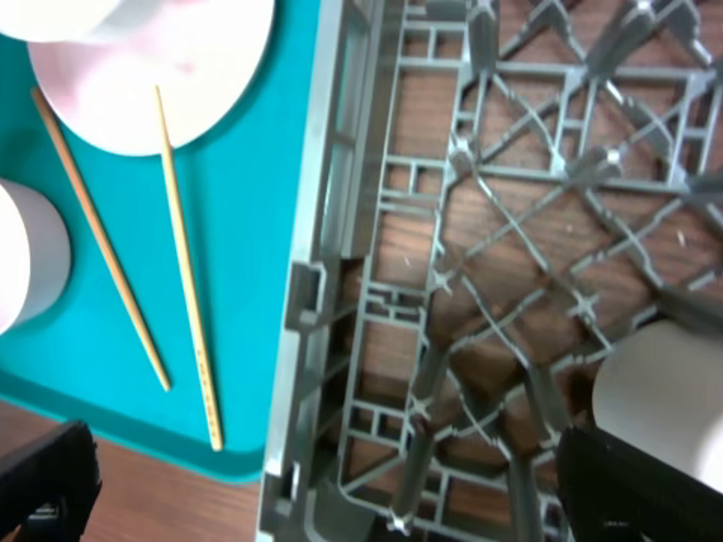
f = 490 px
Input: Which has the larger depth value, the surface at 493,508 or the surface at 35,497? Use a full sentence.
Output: Of the surface at 493,508 and the surface at 35,497, the one farther from the camera is the surface at 493,508.
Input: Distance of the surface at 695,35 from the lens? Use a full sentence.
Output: The distance from the camera to the surface at 695,35 is 0.224 m.
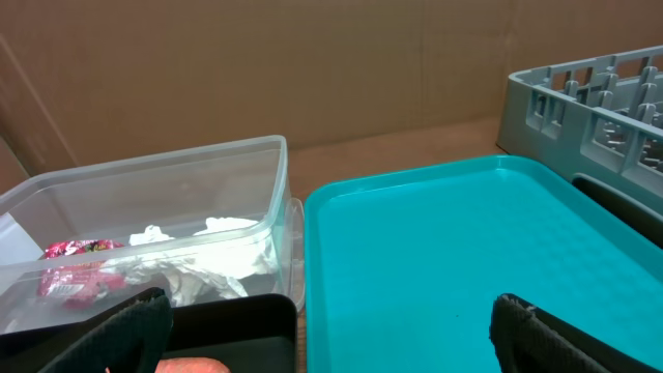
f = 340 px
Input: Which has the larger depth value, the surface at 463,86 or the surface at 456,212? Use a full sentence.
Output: Of the surface at 463,86 and the surface at 456,212, the one farther from the camera is the surface at 463,86.
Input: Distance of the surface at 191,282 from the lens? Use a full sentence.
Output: The distance from the camera to the surface at 191,282 is 0.296 m.
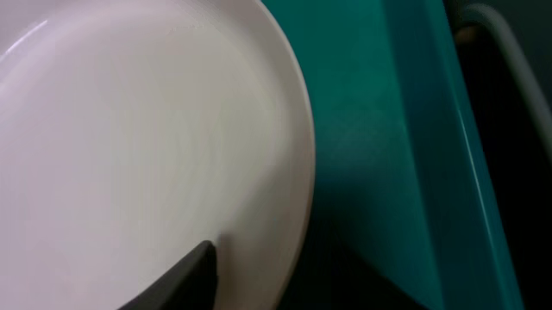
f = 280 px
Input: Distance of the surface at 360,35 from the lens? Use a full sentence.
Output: The distance from the camera to the surface at 360,35 is 0.115 m.
